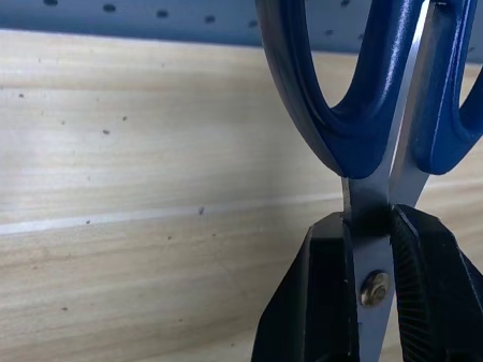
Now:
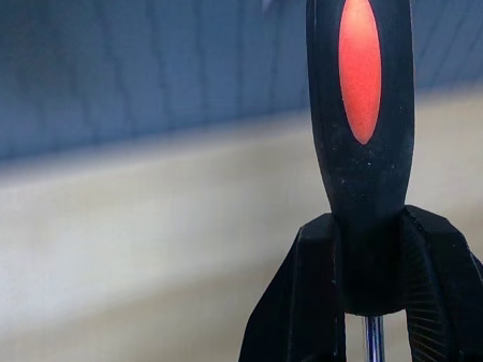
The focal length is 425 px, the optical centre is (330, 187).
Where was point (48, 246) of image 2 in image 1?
out of view
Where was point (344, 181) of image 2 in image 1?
moved
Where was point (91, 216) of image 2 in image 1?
out of view
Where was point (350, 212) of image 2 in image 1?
on the gripper
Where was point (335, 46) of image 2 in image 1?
moved
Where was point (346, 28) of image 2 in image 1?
out of view
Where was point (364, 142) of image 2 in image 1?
moved
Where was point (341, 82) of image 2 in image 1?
moved
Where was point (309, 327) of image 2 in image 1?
on the gripper
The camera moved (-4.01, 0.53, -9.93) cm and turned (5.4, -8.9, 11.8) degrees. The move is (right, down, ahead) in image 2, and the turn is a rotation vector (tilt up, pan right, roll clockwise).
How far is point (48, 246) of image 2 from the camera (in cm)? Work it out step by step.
Match in image 1: out of view, so can't triangulate
Estimated depth: about 26.1 cm
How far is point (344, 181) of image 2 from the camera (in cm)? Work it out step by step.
Match in image 1: it moved, so can't triangulate
Estimated depth: about 9.3 cm
